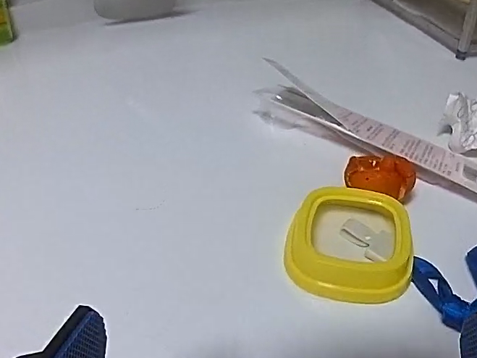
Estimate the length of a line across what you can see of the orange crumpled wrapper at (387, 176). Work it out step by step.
Physical span ≈ 4.3 cm
Endpoints: (346, 164), (414, 184)
Span in the image = sqrt((414 - 346)^2 + (184 - 164)^2) = 71 px
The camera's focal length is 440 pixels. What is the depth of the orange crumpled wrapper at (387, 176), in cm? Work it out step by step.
Depth = focal length * physical span / span in the image = 440 * 4.3 / 71 = 26.6 cm
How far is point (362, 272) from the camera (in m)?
0.217
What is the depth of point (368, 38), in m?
0.489
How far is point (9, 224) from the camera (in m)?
0.239
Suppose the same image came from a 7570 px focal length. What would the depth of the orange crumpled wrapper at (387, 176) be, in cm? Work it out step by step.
Depth = focal length * physical span / span in the image = 7570 * 4.3 / 71 = 458.5 cm
